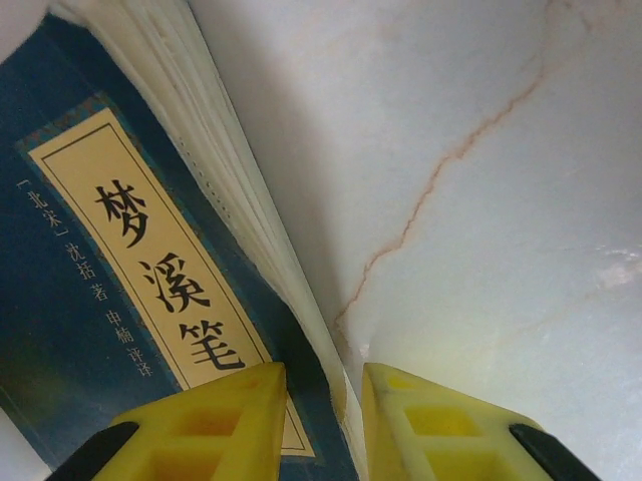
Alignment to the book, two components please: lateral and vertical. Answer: 39 mm to the left and 25 mm up
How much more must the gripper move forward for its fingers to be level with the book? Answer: 6 mm
